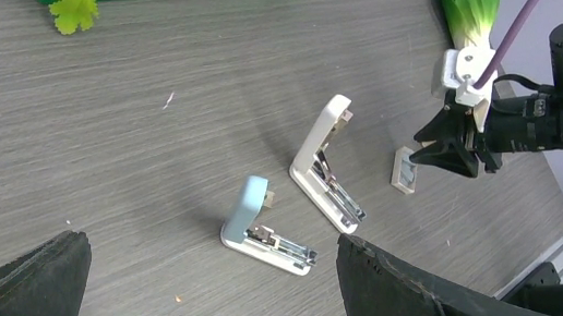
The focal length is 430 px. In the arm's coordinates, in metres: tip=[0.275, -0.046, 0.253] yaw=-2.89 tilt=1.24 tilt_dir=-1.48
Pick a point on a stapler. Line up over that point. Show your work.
Stapler: at (243, 235)
Going straight down, the gripper lands at: (91, 297)
Error right in the image ~ 0.120 m
Error up in the image ~ 0.055 m
Image right, in the arm's axes = (cos(yaw), sin(yaw)) = (cos(-2.89), sin(-2.89)) = (-0.969, -0.249)
Image up, in the arm's axes = (-sin(yaw), cos(yaw)) = (0.249, -0.969)
Move = error right * image right + error up * image up = 0.120 * (-0.969, -0.249) + 0.055 * (0.249, -0.969) = (-0.103, -0.083) m
Target = tip + move = (0.275, -0.046) + (-0.103, -0.083) = (0.172, -0.129) m
Distance to move = sqrt((-0.103)**2 + (-0.083)**2) = 0.132 m
Already lined up (within 0.02 m)? 0.132 >= 0.02, so no
